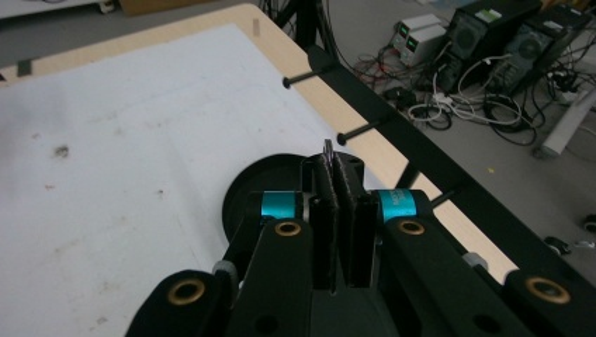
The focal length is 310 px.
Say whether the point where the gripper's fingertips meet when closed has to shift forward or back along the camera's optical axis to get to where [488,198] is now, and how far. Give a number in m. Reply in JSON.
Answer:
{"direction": "forward", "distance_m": 0.055}

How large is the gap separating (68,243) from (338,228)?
1.208ft

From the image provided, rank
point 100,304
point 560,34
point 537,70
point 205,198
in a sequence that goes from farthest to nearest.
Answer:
point 537,70, point 560,34, point 205,198, point 100,304

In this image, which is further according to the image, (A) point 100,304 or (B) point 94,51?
(B) point 94,51

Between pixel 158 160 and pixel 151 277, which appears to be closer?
pixel 151 277

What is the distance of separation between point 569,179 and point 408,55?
0.925 meters

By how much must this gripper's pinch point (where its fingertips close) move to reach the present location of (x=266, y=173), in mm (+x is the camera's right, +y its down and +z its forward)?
(-49, 0, 278)

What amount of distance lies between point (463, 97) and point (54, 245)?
1659mm

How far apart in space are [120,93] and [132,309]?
1.078 feet

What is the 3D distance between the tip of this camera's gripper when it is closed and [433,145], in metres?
0.109

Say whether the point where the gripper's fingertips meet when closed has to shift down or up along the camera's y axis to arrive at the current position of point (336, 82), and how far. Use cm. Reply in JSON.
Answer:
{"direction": "up", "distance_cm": 7.3}

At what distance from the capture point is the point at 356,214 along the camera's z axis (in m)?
0.079

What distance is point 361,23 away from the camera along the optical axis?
6.061 feet

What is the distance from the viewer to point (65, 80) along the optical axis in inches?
18.94

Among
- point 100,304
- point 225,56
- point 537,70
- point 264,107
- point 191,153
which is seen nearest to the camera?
point 100,304

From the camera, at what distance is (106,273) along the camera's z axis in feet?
1.041

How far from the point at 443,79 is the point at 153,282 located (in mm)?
1570

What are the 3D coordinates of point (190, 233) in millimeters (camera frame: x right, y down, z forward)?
(-121, 75, 346)

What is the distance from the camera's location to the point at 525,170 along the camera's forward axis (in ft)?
4.396

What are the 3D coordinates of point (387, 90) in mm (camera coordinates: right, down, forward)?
(441, -382, 1501)

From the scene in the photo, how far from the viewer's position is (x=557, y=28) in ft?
4.184

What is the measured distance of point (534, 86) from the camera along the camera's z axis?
5.386ft

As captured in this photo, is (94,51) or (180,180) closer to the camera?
(180,180)

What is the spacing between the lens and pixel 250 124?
0.445 meters

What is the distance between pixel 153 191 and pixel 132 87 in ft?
0.676

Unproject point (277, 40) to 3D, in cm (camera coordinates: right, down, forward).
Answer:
(-3.9, -24.8, 59.0)

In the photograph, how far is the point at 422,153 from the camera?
19.7cm
